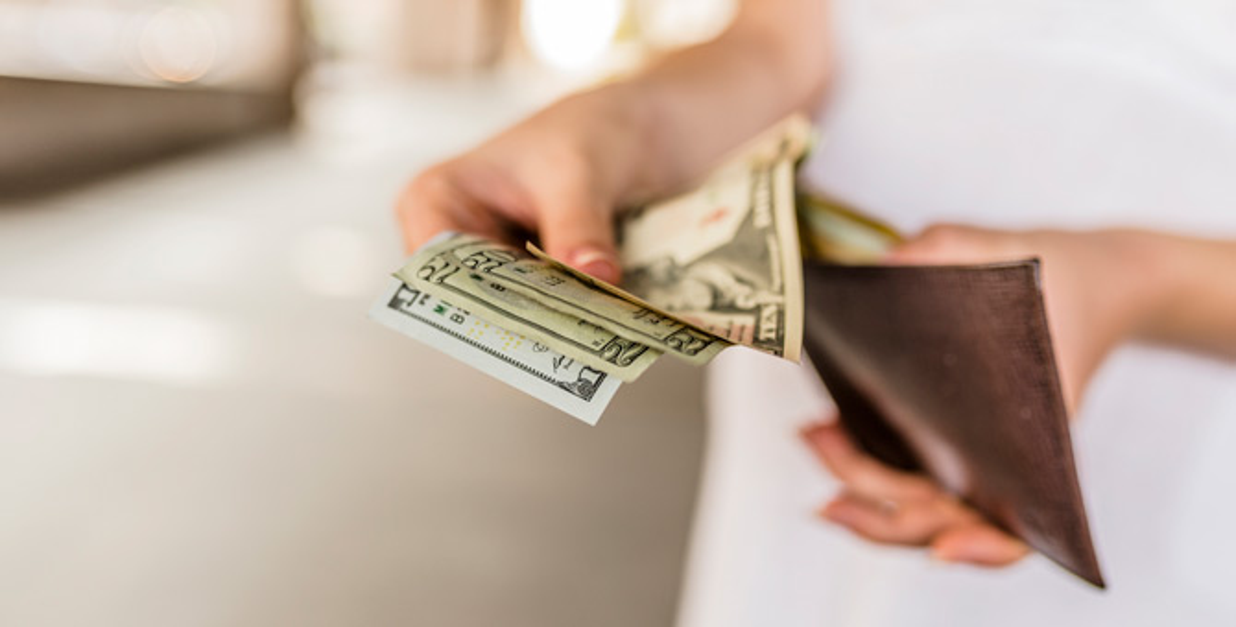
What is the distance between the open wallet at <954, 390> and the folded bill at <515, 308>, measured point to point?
As the crow flies, the open wallet at <954, 390> to the folded bill at <515, 308> is 13.1 centimetres.
